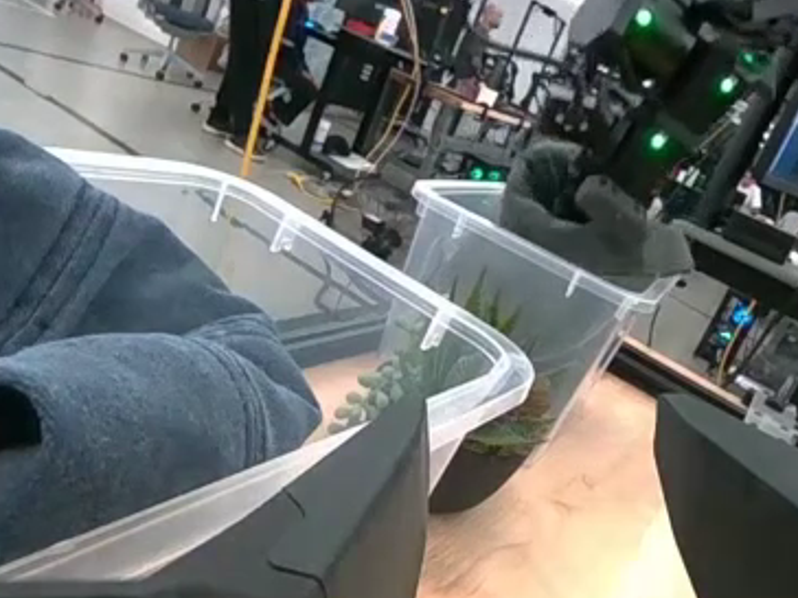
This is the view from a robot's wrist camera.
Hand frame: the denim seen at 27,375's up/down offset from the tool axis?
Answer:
Up 7 mm
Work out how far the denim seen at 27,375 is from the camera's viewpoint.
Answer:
109 mm
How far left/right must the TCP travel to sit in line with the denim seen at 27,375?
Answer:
Left 78 mm
